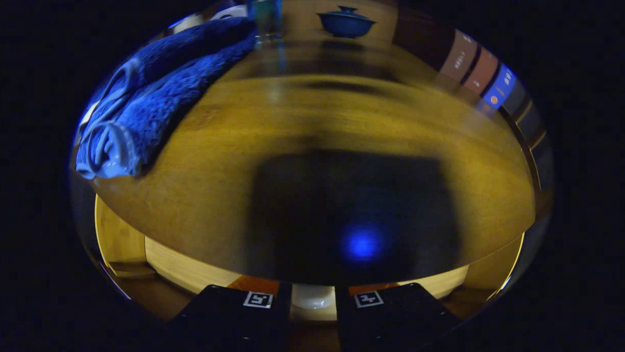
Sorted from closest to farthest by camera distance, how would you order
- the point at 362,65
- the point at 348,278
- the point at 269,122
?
1. the point at 348,278
2. the point at 269,122
3. the point at 362,65

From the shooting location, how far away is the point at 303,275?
39 mm

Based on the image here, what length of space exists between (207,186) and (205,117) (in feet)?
0.138

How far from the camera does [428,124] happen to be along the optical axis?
0.207ft

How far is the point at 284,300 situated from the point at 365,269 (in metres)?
0.056

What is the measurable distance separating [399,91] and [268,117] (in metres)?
0.072

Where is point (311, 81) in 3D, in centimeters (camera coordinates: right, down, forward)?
(-0.1, -5.5, 7.2)

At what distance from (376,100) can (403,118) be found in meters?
0.016

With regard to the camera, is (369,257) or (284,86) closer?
(369,257)

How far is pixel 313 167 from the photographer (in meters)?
0.053

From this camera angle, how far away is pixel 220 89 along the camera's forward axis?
7.4 centimetres

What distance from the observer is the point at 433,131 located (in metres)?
0.061

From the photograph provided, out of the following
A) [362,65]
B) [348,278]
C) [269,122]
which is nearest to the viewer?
[348,278]

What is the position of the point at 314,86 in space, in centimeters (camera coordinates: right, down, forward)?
(0.1, -5.0, 7.1)

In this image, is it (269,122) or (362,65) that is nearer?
(269,122)

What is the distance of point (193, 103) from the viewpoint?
0.067 meters

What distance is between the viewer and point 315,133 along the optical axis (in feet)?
0.194

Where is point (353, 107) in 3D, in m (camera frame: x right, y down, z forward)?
(0.017, -0.034, 0.065)

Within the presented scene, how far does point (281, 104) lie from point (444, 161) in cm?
7.5

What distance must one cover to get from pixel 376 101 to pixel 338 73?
3.2 cm

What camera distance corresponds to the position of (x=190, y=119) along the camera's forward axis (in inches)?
2.55

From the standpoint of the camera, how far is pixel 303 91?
69 mm

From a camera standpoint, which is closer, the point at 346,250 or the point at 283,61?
the point at 346,250
